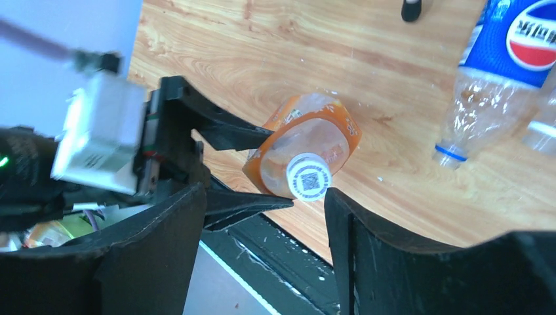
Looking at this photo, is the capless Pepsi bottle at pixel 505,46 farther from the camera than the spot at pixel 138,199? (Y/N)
Y.
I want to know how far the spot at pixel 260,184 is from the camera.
Approximately 24.9 cm.
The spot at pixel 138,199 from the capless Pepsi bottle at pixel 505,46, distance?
Approximately 31.0 cm.
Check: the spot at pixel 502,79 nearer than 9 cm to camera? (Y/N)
N.
